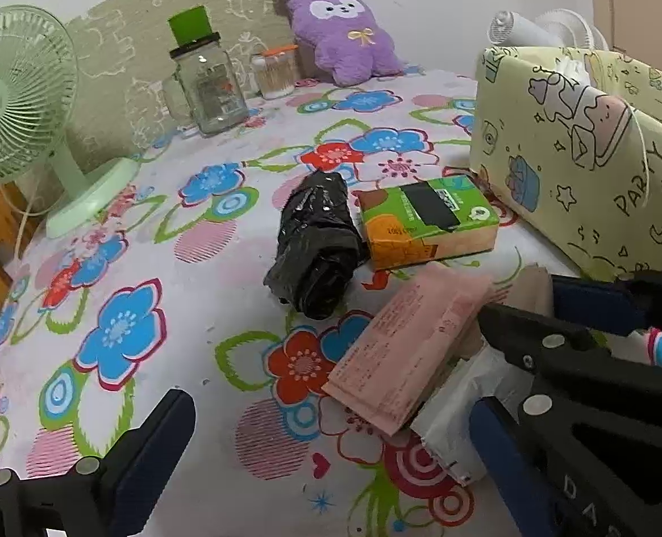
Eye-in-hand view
Not the pixel distance, the real one: how far is the purple plush at (x=346, y=36) from the white plastic pack at (x=462, y=410)? No need to be exact. Don't use digits.
Fifty-two centimetres

Estimate the camera's range to the purple plush at (x=346, y=36). No need to be exact. Don't use digits.
Forty-four centimetres

Work out how far the small swab jar at (x=275, y=74) is from the camera's viewpoint. No need to be exact. Don't use digits.
Forty-eight centimetres

